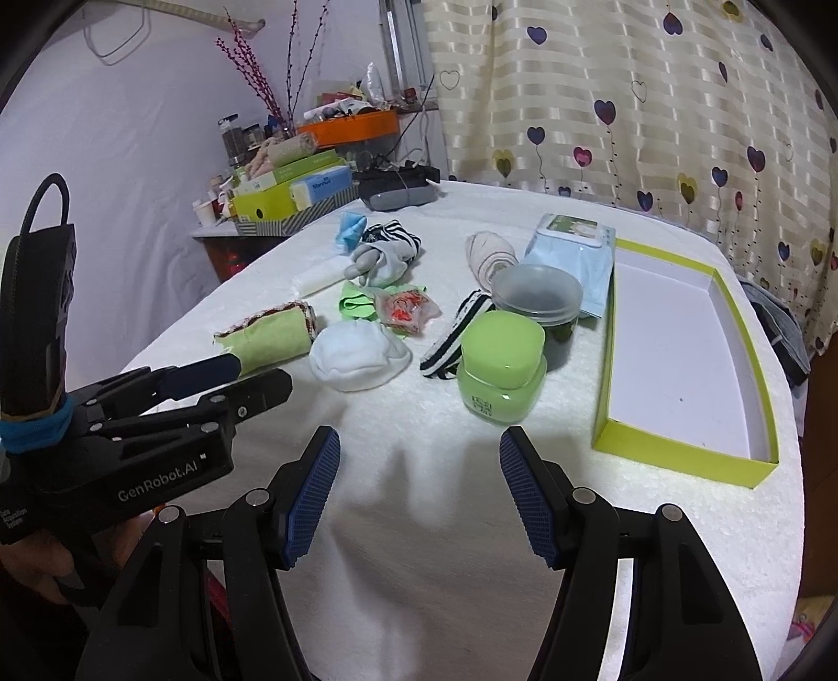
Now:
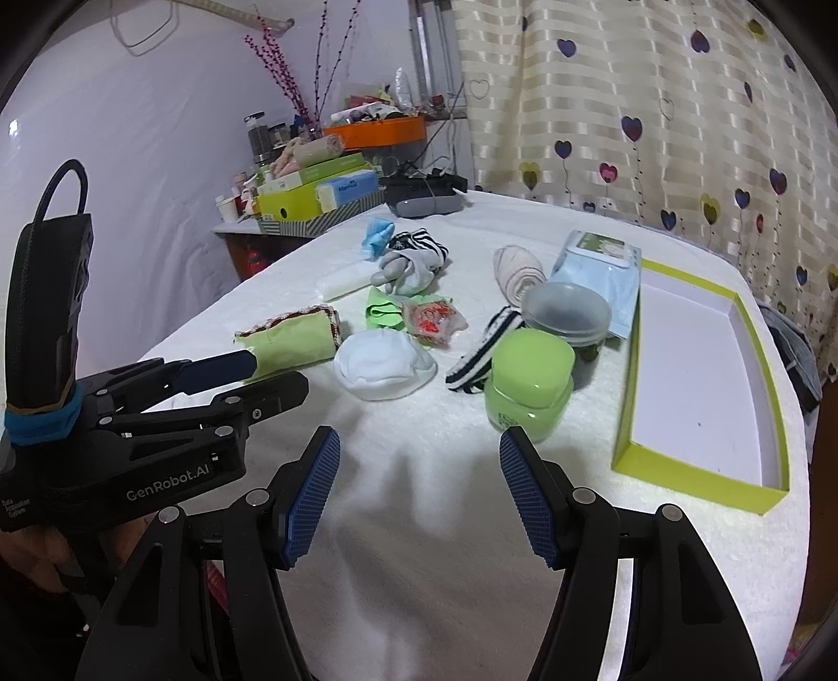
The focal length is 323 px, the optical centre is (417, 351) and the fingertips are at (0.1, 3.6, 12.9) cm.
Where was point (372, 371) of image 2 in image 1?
[344, 362]
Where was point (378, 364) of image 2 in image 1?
[351, 354]
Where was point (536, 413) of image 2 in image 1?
[509, 394]
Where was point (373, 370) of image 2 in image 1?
[346, 360]
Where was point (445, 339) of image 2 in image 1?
[418, 327]
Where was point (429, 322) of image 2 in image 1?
[401, 311]
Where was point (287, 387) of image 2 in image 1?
[270, 385]
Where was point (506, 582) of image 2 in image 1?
[488, 566]
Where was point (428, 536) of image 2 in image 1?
[419, 528]
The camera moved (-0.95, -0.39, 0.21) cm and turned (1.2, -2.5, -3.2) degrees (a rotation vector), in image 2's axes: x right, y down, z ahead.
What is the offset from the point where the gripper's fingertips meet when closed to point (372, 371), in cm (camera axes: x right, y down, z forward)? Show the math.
Same point in image 1: (344, 362)
Lens distortion: small
Corrected for the turn = (344, 362) rotated by (-1.2, 2.5, 3.2) degrees = (358, 365)
Shift in x = 358 - 372 = -14 px
Pixels from centre = 358 - 417 = -59 px
Depth = (focal length × move right - pixels from centre × move ahead) / shift = (323 × (-0.95) - (-59) × 0.21) / (-14) = (-306.85 - (-12.39)) / (-14) = -294.46 / (-14) = 21.0 cm
Right of the camera = (x - centre x) × depth / focal length = (372 - 417) × 21.0 / 323 = -2.9 cm
Down from the camera = (y - centre y) × depth / focal length = (371 - 351) × 21.0 / 323 = 1.3 cm
From the fingertips = (right, down, depth) - fingertips = (-2.9, 1.3, 21.0) - (0.1, 3.6, 12.9) = (-3.0, -2.3, 8.1) cm
Would closing now pinch that exact spot? no
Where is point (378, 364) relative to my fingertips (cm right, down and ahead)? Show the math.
Same point in image 1: (351, 354)
Lens distortion: small
Corrected for the turn = (351, 354) rotated by (-1.2, 2.5, 3.2) degrees = (365, 357)
Shift in x = 365 - 378 = -13 px
Pixels from centre = 365 - 417 = -52 px
Depth = (focal length × move right - pixels from centre × move ahead) / shift = (323 × (-0.95) - (-52) × 0.21) / (-13) = (-306.85 - (-10.92)) / (-13) = -295.93 / (-13) = 22.8 cm
Right of the camera = (x - centre x) × depth / focal length = (378 - 417) × 22.8 / 323 = -2.8 cm
Down from the camera = (y - centre y) × depth / focal length = (364 - 351) × 22.8 / 323 = 0.9 cm
From the fingertips = (right, down, depth) - fingertips = (-2.8, 0.9, 22.8) - (0.1, 3.6, 12.9) = (-2.9, -2.7, 9.9) cm
Would closing now pinch that exact spot? no
